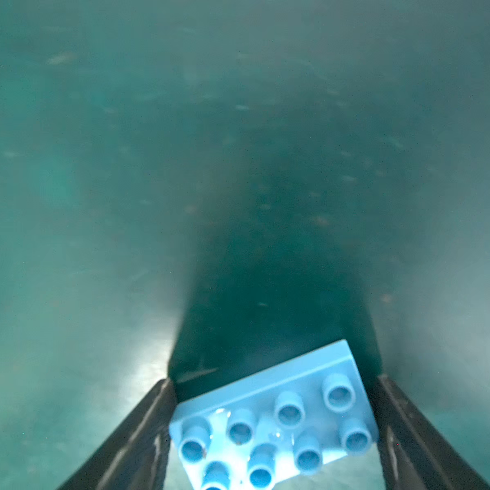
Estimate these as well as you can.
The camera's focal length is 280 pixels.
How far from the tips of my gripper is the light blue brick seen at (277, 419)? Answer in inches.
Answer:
0.8 in.
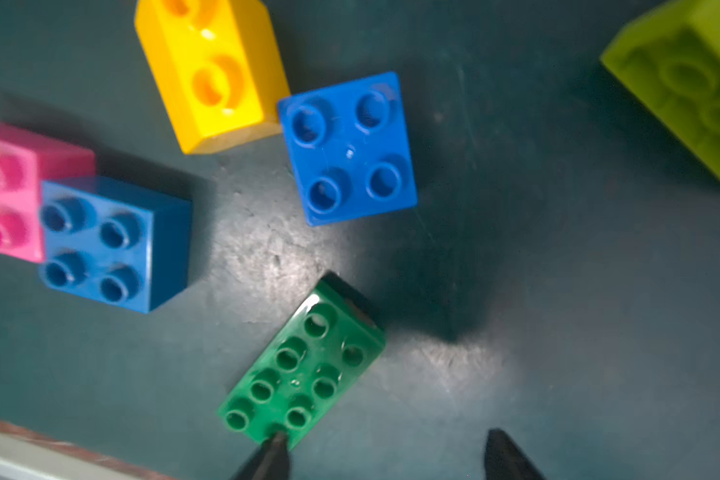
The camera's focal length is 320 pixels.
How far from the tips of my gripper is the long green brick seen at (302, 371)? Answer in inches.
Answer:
1.4 in.
